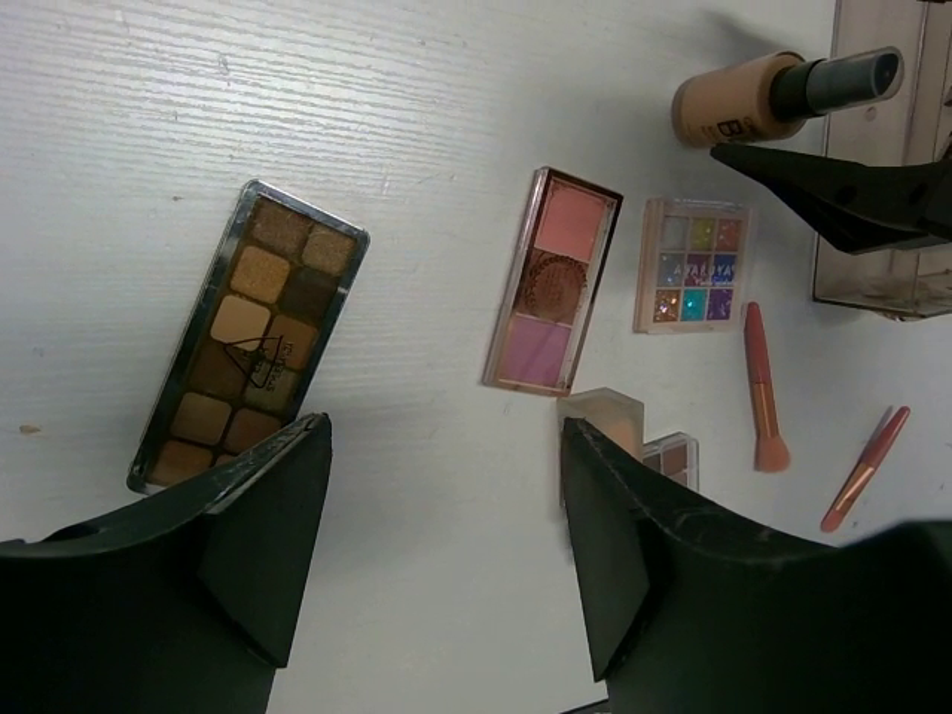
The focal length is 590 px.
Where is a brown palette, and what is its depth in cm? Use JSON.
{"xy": [286, 264], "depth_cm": 23.3}
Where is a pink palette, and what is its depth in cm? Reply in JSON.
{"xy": [570, 219], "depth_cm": 27.8}
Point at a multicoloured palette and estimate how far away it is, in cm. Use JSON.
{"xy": [695, 238], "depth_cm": 31.4}
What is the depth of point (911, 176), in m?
0.19
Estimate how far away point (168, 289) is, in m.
0.22
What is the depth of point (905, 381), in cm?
42.6
